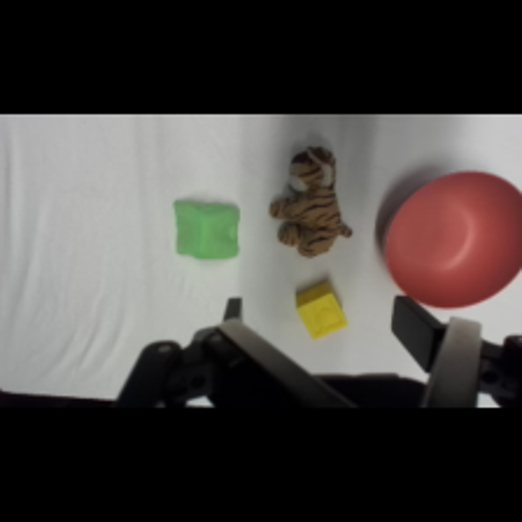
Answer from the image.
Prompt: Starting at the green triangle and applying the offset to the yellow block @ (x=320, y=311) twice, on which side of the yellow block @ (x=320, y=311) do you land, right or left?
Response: Right

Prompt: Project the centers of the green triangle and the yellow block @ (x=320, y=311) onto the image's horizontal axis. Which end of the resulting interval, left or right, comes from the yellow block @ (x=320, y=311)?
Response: Right

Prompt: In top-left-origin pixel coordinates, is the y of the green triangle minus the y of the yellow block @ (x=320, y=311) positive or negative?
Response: Negative

